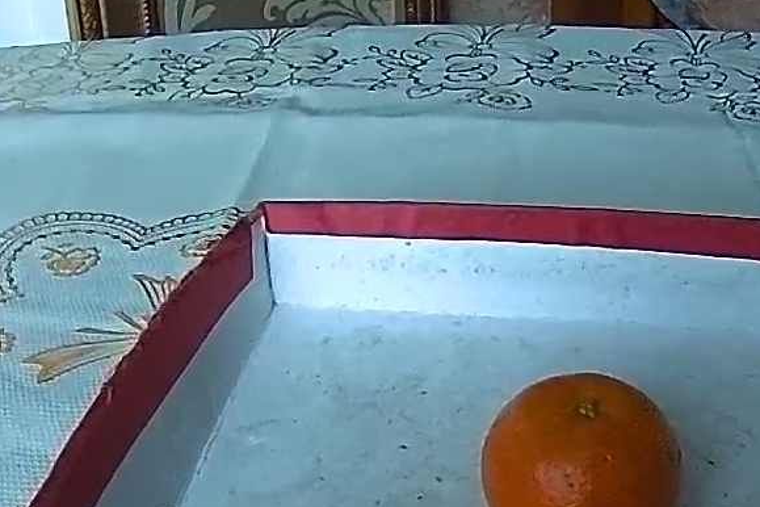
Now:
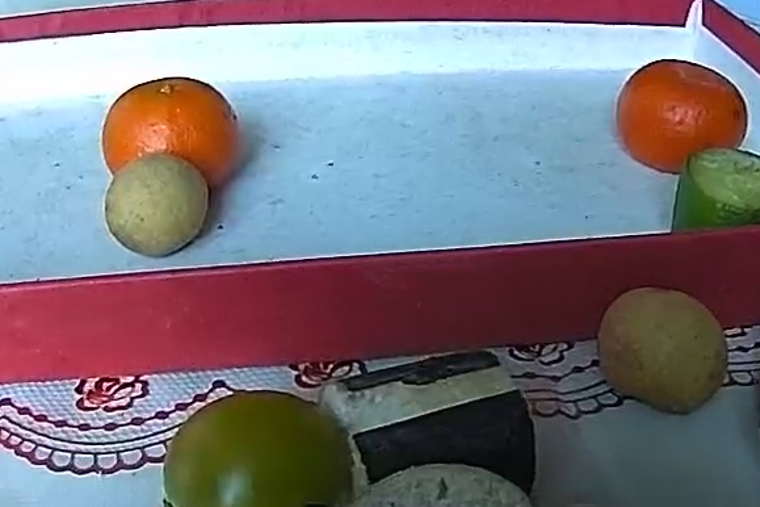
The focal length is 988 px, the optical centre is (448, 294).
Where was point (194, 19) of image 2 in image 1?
[598, 236]
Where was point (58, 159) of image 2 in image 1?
[404, 437]
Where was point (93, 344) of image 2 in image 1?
out of view
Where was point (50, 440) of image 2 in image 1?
out of view
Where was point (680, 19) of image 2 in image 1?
out of view
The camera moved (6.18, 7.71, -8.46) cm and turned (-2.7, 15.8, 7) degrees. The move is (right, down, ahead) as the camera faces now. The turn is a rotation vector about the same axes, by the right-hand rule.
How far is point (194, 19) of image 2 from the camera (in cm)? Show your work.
In image 1: (598, 236)
Lens distortion: too large to triangulate
Depth by eye ≈ 36.7 cm
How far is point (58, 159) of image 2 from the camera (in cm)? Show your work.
In image 1: (404, 437)
Lens distortion: too large to triangulate
Depth by eye ≈ 32.4 cm
